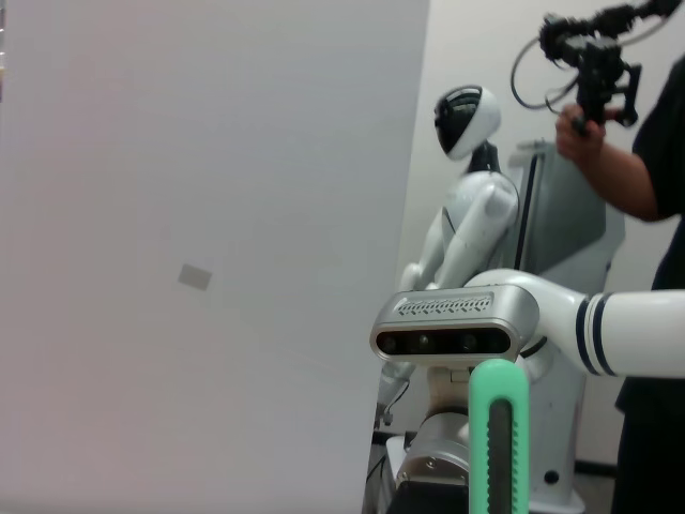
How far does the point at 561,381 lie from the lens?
1.884 meters

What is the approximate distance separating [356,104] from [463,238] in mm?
1148

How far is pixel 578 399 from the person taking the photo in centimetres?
190.9

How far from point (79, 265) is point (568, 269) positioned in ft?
4.864

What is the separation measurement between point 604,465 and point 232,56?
251.9 cm

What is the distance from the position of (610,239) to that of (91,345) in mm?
1519

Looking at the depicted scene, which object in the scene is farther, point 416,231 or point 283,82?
point 416,231

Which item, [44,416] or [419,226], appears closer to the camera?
[44,416]

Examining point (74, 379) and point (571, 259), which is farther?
point (571, 259)

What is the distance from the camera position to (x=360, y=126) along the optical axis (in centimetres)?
64.1

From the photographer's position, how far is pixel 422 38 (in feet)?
2.084

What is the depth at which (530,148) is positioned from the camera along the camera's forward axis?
1.821m

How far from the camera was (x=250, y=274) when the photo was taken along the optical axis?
65.3 cm

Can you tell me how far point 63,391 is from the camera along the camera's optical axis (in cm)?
65.6

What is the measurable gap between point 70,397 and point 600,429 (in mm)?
2357

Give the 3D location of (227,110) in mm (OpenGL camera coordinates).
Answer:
(-103, 143, -629)

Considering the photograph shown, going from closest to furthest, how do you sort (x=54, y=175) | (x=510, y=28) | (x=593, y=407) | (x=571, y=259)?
(x=54, y=175)
(x=571, y=259)
(x=510, y=28)
(x=593, y=407)

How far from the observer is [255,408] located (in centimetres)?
67.3

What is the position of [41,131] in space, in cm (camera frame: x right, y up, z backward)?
(-27.6, 12.1, -61.9)

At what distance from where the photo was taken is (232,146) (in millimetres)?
633

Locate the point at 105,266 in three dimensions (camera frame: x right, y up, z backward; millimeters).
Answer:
(-224, -6, -641)

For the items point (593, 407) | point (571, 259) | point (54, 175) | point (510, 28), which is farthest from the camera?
point (593, 407)

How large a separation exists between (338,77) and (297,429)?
0.359m
